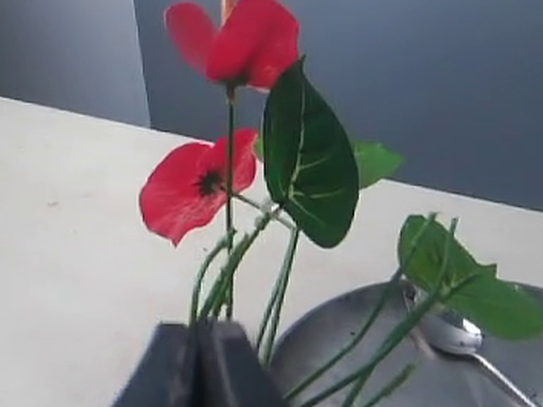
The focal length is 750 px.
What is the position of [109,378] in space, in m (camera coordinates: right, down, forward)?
(-0.106, 0.115, 0.494)

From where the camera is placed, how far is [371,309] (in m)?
0.53

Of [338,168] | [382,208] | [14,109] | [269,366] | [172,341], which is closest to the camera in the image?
[172,341]

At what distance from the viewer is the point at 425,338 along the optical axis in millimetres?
512

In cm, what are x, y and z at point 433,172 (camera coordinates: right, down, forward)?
(20.9, -4.0, 100.5)

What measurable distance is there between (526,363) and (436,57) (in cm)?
52.7

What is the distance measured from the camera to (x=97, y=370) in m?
0.50

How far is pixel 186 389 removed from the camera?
9.3 cm

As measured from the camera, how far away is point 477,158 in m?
0.97

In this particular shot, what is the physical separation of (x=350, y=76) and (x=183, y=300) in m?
0.52

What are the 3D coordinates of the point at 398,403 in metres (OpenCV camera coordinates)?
(0.074, 0.118, 0.464)

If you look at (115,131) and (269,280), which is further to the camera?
(115,131)

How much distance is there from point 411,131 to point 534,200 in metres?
0.17

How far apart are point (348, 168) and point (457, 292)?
3.02 inches

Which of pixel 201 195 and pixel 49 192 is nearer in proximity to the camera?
pixel 201 195

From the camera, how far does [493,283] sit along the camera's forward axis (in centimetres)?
35.3

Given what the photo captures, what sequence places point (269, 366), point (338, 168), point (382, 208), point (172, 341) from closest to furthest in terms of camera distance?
point (172, 341)
point (338, 168)
point (269, 366)
point (382, 208)

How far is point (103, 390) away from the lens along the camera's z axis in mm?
484

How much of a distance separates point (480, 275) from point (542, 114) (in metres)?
0.61

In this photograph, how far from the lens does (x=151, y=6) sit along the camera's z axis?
1.10 meters

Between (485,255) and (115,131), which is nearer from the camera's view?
(485,255)

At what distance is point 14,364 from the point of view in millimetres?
512

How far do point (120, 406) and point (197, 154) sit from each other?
29.9 cm
